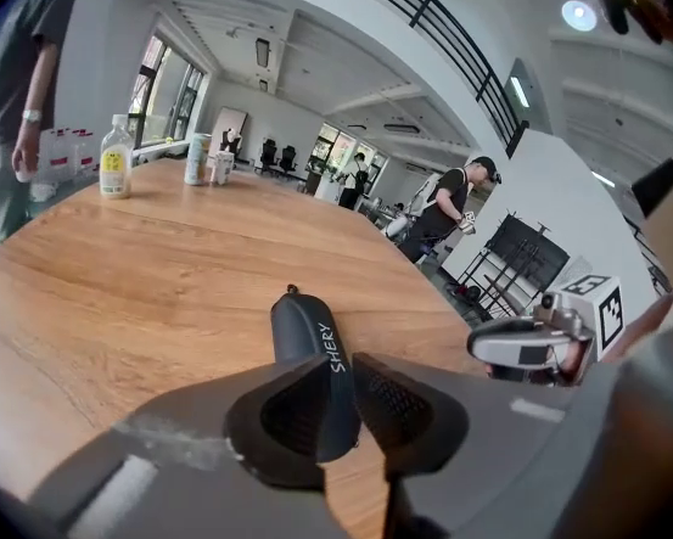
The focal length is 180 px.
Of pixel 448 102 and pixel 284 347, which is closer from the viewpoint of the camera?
pixel 284 347

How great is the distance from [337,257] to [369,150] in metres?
5.11

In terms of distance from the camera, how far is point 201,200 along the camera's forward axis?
0.37 m

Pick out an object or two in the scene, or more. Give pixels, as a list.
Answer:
- glasses case [306, 351]

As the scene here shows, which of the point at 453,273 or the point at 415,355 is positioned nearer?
the point at 415,355

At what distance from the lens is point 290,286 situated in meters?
0.27

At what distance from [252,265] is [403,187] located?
5.16 meters

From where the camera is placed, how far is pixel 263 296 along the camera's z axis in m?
0.24

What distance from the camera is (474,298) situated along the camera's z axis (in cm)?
268.6

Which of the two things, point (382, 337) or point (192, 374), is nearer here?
point (192, 374)

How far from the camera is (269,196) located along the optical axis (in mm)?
585

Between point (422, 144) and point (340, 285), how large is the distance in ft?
14.06

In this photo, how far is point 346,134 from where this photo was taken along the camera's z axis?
423.6 cm

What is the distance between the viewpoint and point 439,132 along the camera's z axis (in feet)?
8.46

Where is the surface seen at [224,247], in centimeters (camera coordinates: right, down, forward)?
(-18.8, -3.5, 28.0)

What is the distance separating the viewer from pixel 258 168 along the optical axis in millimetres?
4433

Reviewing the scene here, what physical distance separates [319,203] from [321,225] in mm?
262

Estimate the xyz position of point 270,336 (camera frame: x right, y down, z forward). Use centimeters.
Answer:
(-7.4, 7.7, 19.8)
